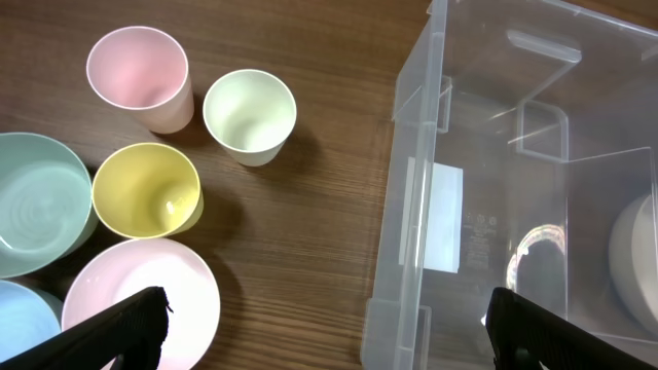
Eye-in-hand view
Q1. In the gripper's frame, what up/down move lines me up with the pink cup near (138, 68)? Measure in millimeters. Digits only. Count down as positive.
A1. -34

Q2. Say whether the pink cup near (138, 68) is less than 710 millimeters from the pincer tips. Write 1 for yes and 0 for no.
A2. 1

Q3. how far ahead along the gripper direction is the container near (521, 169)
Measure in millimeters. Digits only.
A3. 313

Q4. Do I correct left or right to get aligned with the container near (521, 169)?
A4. right

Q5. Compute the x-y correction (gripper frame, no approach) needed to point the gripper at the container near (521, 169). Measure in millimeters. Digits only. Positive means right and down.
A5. 241, 92

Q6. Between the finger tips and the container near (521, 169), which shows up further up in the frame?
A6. the container near (521, 169)

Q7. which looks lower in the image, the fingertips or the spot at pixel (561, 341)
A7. the spot at pixel (561, 341)

